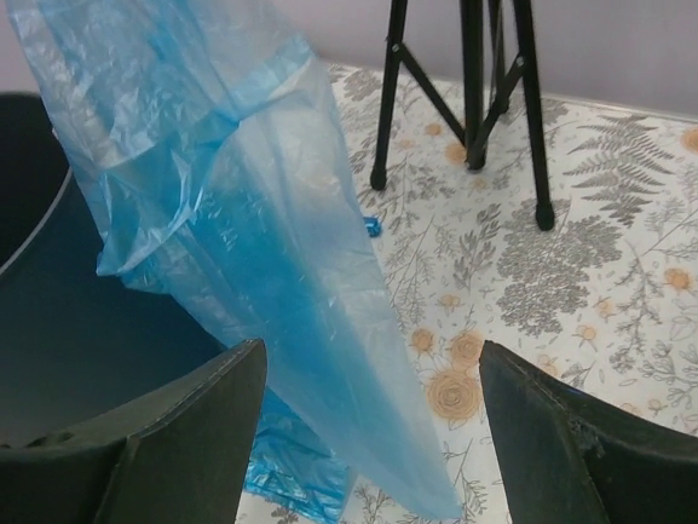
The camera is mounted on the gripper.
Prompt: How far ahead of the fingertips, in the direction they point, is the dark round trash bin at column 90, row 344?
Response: 5.2 cm

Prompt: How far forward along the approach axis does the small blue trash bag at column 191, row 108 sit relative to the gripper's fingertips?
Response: 8.7 cm

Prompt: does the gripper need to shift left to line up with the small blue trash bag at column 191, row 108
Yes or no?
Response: Yes

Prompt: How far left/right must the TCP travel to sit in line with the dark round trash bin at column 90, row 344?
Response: Left: 14.6 cm

